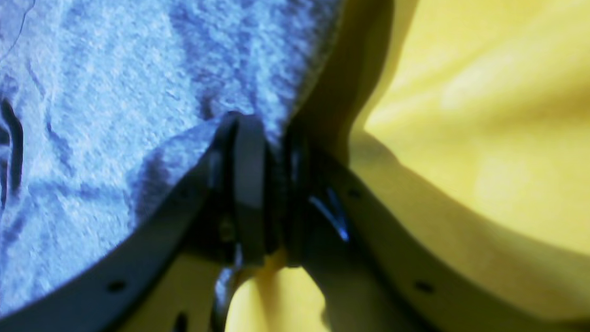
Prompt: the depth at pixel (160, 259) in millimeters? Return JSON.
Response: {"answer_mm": 65}

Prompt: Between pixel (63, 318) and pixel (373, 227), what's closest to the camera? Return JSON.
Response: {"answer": "pixel (63, 318)"}

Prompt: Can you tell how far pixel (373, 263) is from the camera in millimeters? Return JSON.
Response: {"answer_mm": 65}

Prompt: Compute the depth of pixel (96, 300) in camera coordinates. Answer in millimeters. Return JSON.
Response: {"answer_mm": 55}

